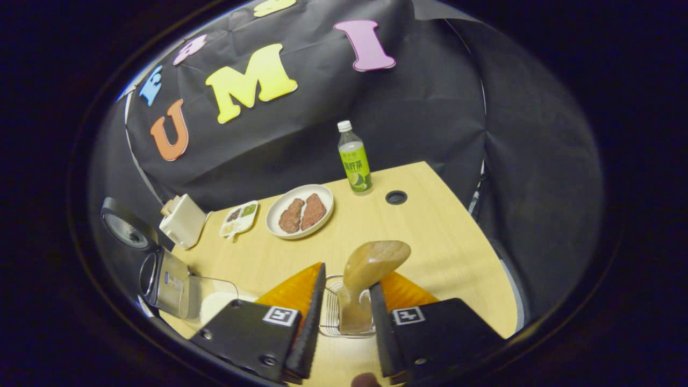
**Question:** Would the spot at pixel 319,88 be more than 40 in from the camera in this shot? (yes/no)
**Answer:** No

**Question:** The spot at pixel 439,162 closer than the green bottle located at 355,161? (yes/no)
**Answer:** No

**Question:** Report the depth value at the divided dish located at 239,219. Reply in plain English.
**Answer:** Maybe 20.4 in.

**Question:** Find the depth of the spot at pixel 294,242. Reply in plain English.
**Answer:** 15.5 in or so.

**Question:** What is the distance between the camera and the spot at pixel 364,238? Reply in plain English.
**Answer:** That's 13.8 in.

